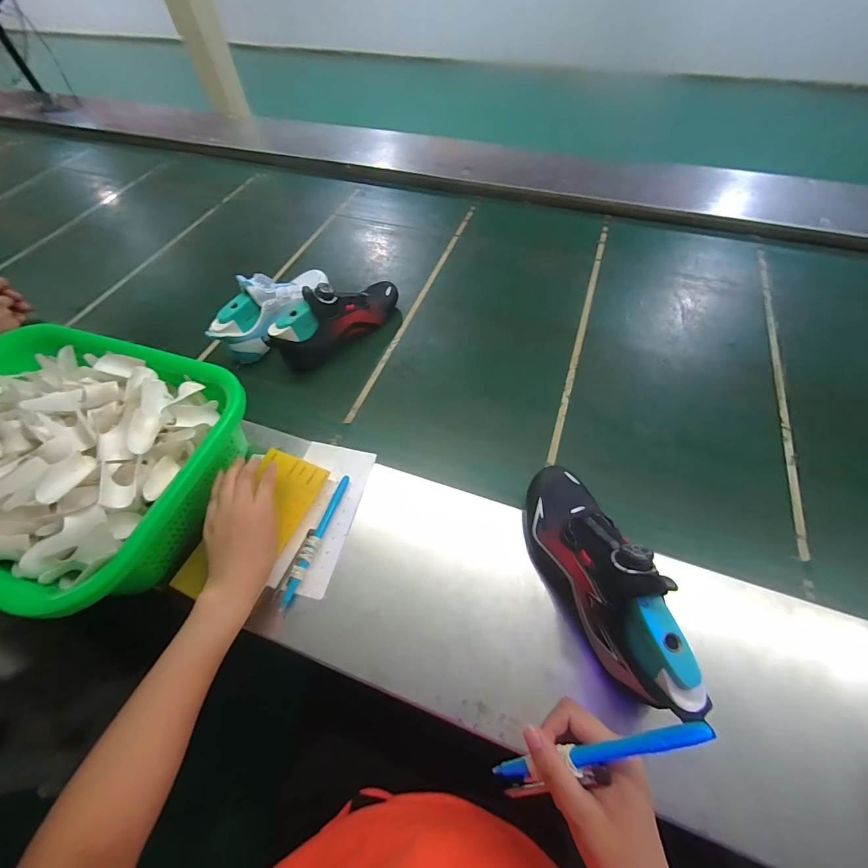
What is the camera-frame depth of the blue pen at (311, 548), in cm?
47.0
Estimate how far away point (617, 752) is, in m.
0.26
